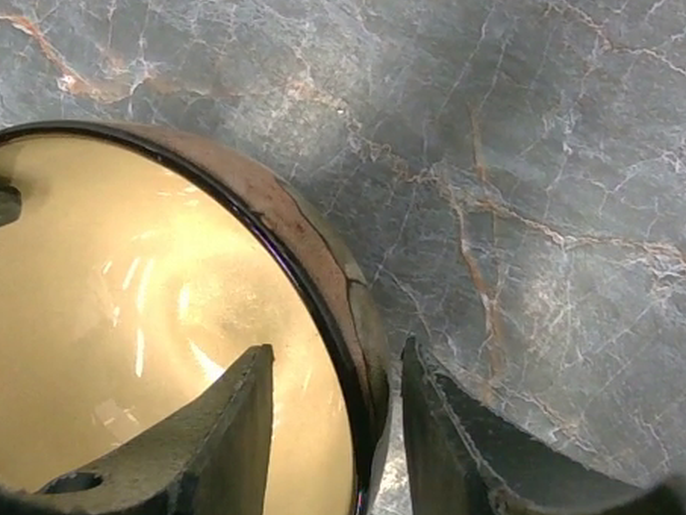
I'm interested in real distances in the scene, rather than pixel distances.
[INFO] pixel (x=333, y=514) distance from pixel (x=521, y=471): 8.5 centimetres
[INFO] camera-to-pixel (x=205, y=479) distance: 7.5 centimetres
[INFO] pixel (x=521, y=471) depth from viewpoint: 7.7 centimetres
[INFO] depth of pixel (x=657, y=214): 18.9 centimetres
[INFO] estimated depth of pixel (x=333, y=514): 15.1 centimetres
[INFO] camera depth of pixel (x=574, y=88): 19.1 centimetres
